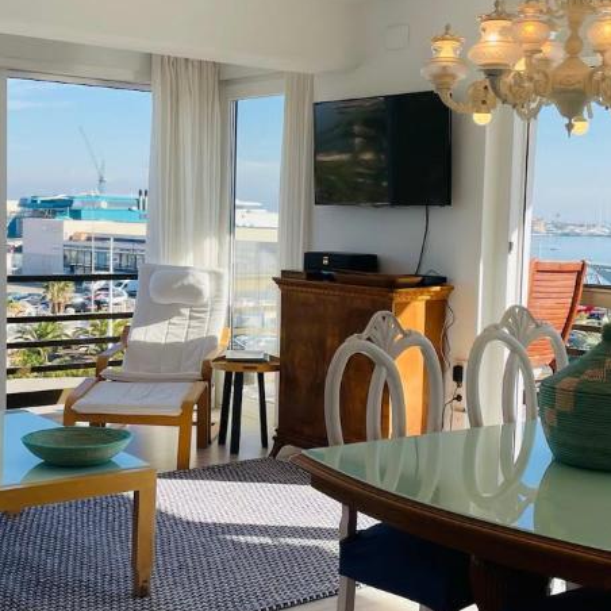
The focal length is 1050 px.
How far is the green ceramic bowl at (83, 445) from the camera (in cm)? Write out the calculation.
Endpoints: (22, 442), (129, 442)
Actual span: about 38.5 cm
Span in pixels = 129 - 22 = 107 px
Distance = focal length * actual span / span in pixels = 1050 * 38.5 / 107 = 377.8 cm
